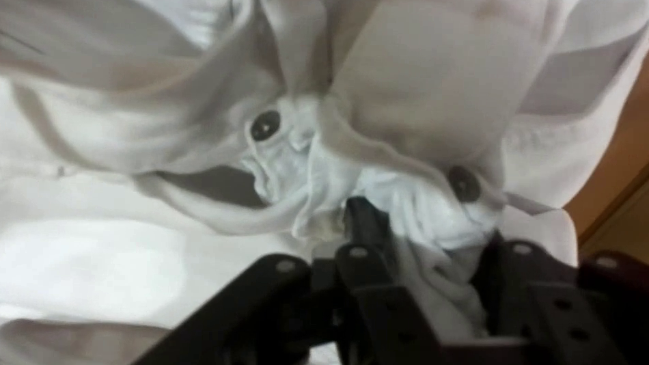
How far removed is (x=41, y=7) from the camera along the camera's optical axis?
0.158 m

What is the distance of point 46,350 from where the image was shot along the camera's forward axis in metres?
0.209

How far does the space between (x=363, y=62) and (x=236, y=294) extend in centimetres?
7.9

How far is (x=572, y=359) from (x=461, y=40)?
0.318 feet

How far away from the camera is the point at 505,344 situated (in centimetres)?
9.7

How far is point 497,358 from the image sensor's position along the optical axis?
3.66 inches

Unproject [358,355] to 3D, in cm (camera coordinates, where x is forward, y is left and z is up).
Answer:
(10.4, -0.7, -3.6)

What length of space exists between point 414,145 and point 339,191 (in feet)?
0.086

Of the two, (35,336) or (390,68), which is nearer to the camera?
(390,68)

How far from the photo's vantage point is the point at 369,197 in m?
0.152

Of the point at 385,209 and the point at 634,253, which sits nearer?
the point at 385,209

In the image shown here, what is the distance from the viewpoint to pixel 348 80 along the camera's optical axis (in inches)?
5.93

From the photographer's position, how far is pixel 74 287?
18.6 cm

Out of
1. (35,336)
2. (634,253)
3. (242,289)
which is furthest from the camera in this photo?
(634,253)

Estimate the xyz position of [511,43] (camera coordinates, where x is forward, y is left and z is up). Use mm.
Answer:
(147, -55, 41)

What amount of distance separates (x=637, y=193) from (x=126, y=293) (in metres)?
0.348

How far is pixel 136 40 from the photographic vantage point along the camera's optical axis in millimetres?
163

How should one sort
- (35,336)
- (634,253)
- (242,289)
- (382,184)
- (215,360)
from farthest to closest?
(634,253) → (35,336) → (382,184) → (242,289) → (215,360)

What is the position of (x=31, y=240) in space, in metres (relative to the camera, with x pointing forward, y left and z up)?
(0.179, 0.105, -0.021)

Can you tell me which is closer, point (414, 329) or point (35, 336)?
point (414, 329)

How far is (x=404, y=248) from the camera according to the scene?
143 mm

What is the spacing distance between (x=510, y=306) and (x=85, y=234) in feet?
0.475
